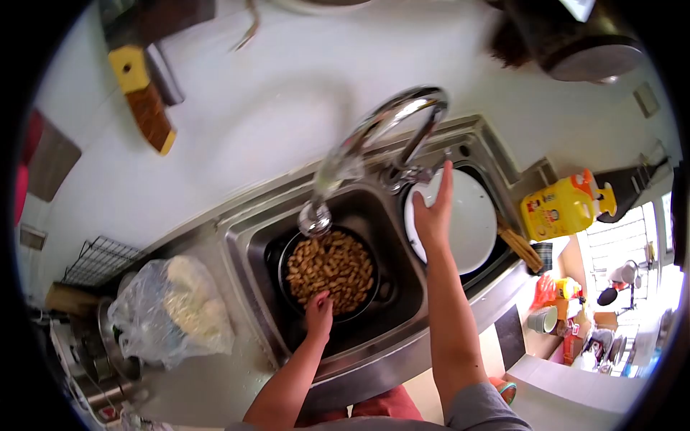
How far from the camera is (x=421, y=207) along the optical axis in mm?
348

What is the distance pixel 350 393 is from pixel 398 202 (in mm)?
472

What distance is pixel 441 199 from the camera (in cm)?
34.8

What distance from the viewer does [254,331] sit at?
0.403 meters

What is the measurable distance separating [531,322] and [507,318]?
0.304 metres

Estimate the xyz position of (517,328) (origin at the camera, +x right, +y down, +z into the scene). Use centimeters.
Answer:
(124.8, 83.7, 115.6)

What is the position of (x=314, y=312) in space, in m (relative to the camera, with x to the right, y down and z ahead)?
(-0.084, 0.215, 0.461)

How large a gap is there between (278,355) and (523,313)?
1.722 meters

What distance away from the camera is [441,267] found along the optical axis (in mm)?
327

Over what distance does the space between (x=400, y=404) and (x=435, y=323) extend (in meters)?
0.328

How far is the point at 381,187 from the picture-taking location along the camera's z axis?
0.524 metres

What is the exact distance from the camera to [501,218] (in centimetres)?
52.5

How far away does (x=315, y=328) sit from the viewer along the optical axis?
0.426 meters

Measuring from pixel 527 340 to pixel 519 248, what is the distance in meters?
1.435

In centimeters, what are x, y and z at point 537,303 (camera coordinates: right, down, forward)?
(148.3, 69.1, 119.4)

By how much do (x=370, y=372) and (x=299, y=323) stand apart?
0.227 m

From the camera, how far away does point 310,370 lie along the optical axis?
13.91 inches

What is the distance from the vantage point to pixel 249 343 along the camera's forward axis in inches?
15.54
